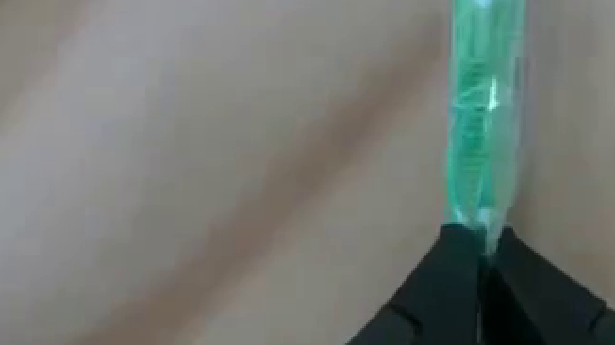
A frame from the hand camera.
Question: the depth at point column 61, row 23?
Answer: Depth: 12.2 cm.

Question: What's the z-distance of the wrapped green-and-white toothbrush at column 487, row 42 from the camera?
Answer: I'd say 9.7 cm.

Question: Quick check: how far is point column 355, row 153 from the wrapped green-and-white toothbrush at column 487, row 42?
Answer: About 3.0 cm.

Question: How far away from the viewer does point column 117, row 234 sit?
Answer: That's 12.1 cm.

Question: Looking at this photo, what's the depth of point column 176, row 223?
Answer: Estimated at 11.8 cm.

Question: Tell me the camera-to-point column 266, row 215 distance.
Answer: That's 11.3 cm.

